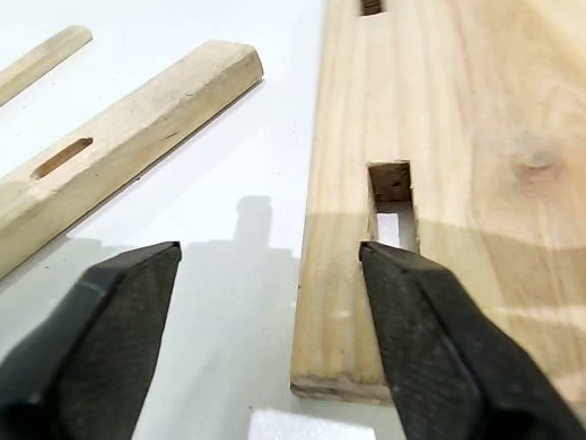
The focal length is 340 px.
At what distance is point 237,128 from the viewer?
0.608 ft

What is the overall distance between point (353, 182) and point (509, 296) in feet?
0.19

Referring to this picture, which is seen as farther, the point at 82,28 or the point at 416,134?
the point at 82,28

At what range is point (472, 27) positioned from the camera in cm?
16.7

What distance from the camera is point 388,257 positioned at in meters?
0.08

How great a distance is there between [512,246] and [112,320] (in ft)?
0.34

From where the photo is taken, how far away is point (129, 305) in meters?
0.07

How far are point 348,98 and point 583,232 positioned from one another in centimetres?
9.7

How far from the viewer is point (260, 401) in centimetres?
10.4

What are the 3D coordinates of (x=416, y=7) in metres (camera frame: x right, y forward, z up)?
(0.064, 0.188, 0.112)

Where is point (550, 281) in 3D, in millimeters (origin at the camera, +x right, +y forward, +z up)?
(68, 95, -16)

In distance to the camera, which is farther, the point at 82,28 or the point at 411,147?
the point at 82,28

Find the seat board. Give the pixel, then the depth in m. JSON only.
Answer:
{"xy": [478, 107], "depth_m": 0.135}

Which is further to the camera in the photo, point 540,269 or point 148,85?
point 148,85

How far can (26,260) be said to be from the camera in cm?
15.3

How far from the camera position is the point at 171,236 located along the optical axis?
0.15m

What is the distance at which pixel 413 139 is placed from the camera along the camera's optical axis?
0.432 feet
